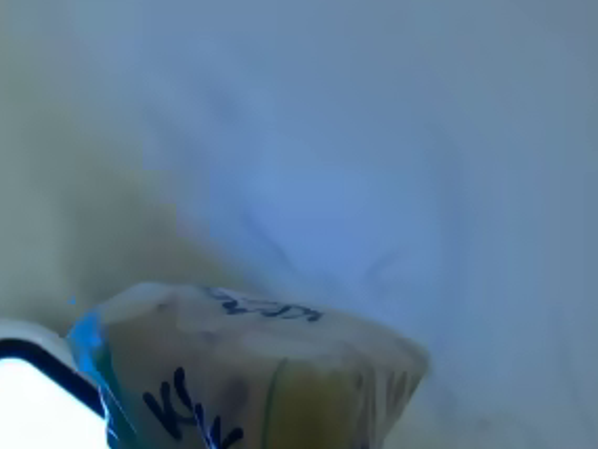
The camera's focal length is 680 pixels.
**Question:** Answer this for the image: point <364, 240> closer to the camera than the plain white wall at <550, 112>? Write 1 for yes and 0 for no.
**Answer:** 0

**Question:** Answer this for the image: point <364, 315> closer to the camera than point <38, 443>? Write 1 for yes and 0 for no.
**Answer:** 0

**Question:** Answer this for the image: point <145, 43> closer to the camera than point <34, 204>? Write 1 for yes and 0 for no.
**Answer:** 1

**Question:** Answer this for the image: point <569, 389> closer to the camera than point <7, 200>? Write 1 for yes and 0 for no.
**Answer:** 1

